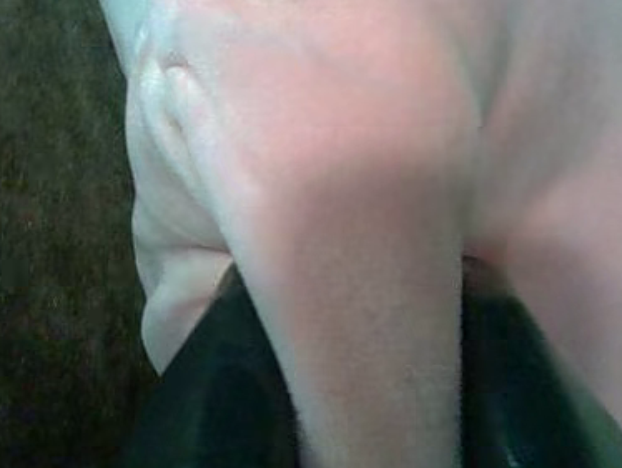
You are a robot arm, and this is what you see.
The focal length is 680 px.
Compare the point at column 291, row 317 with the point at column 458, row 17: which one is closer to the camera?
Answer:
point at column 291, row 317
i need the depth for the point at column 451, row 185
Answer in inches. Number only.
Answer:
2.8
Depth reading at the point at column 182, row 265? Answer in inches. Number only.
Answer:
3.4
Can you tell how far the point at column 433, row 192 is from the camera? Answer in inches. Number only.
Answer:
2.8
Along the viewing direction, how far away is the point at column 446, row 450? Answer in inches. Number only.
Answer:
2.5
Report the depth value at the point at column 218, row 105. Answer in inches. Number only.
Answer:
2.9
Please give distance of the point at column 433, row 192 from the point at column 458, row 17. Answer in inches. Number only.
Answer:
1.3
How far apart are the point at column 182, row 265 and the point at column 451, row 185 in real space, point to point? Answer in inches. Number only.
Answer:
1.4
